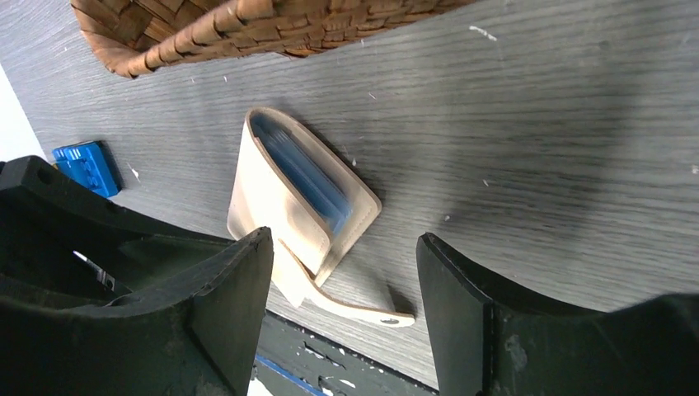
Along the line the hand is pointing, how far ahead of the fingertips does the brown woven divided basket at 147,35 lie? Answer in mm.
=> 34 mm ahead.
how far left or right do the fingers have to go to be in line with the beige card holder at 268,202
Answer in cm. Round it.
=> For the beige card holder at 268,202: 4 cm to the left.
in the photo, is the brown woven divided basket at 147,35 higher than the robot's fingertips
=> Yes.
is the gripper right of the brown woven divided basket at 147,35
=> yes
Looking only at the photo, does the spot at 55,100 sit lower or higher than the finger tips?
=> The spot at 55,100 is higher in the photo.
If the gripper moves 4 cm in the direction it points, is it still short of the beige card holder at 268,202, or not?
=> no
